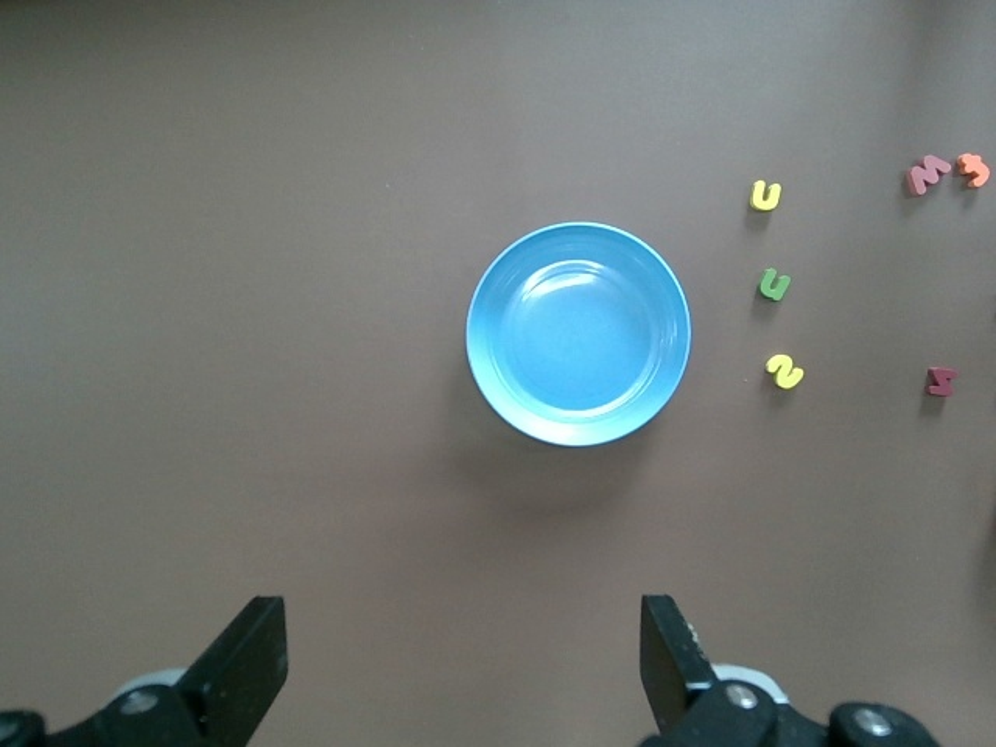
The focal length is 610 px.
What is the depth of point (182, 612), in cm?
59.3
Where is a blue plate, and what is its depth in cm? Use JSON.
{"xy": [579, 333], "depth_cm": 54.9}
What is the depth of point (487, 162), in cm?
54.1
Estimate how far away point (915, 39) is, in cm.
52.3
